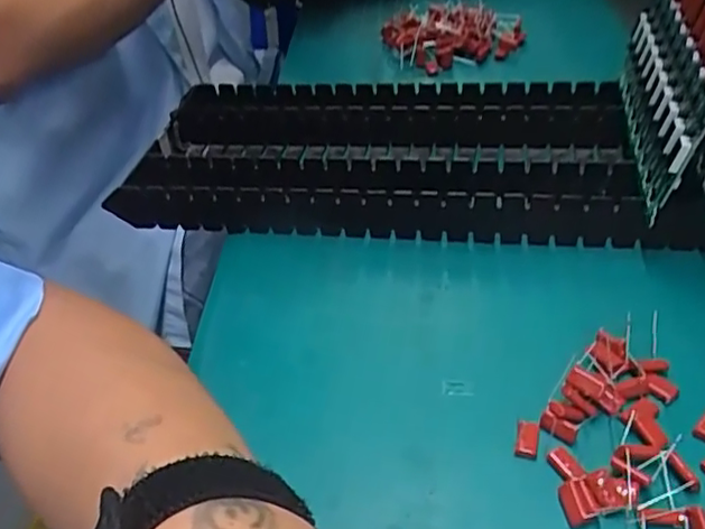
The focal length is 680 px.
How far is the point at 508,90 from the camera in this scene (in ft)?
1.496

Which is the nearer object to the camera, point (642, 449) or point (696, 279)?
point (642, 449)

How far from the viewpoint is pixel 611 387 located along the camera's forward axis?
29.6 centimetres

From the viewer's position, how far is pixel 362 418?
32.2cm

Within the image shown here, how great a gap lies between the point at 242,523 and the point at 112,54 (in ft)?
1.681

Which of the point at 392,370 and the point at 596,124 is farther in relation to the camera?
the point at 596,124

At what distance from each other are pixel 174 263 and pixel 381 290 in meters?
0.331

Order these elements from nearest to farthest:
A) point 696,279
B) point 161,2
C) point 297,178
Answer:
1. point 696,279
2. point 297,178
3. point 161,2

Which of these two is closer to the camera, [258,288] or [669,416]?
[669,416]

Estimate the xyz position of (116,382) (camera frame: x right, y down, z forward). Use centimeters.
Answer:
(-9.0, 4.5, 25.6)

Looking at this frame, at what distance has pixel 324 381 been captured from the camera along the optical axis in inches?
13.19

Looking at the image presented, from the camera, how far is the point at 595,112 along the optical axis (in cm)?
43.1

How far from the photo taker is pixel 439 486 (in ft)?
0.953

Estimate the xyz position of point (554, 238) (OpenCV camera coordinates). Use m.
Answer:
(0.114, -0.015, 0.382)

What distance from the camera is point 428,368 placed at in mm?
326

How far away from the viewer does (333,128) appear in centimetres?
45.8

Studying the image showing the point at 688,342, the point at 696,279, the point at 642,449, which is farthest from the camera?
the point at 696,279

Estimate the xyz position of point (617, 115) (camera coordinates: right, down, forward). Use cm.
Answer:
(16.8, -9.4, 43.0)

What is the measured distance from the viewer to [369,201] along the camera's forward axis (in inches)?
15.27

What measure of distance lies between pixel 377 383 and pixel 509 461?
0.073 metres

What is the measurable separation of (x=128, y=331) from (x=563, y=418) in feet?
0.623

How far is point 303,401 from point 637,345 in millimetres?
160

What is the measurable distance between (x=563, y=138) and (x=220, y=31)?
0.418 meters
